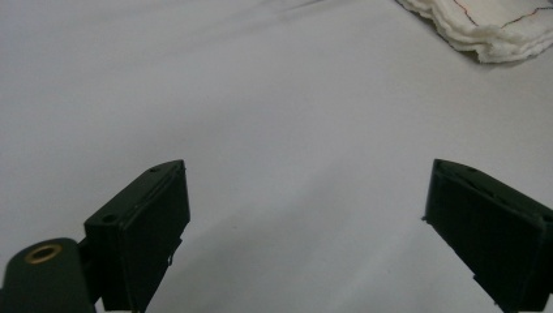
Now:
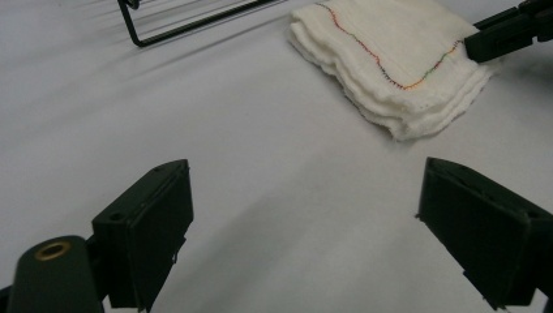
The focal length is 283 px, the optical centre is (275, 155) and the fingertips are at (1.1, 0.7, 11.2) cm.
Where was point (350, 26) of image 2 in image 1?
out of view
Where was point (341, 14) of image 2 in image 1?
out of view
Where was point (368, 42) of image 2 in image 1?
out of view
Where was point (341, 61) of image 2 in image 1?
[436, 7]
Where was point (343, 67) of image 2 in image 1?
[438, 10]
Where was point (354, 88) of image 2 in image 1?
[446, 25]
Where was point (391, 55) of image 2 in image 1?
[477, 9]
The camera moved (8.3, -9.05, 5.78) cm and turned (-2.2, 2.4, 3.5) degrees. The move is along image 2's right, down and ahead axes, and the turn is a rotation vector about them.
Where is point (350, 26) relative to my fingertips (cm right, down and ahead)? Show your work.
Match in image 1: out of view, so can't triangulate
Depth: about 22.6 cm
Right of the camera = (x - centre x) * depth / focal length = (350 - 275) * 22.6 / 283 = 6.0 cm
Down from the camera = (y - centre y) * depth / focal length = (26 - 155) * 22.6 / 283 = -10.3 cm
From the fingertips = (right, down, depth) - fingertips = (6.0, -10.3, 22.6) - (1.1, 0.7, 11.2) = (4.9, -11.0, 11.4) cm
Between the fingers? no
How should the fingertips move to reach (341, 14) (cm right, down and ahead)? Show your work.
Match in image 1: out of view, so can't triangulate
Depth: about 23.3 cm
Right of the camera = (x - centre x) * depth / focal length = (341 - 275) * 23.3 / 283 = 5.4 cm
Down from the camera = (y - centre y) * depth / focal length = (14 - 155) * 23.3 / 283 = -11.6 cm
From the fingertips = (right, down, depth) - fingertips = (5.4, -11.6, 23.3) - (1.1, 0.7, 11.2) = (4.3, -12.3, 12.1) cm
Between the fingers? no
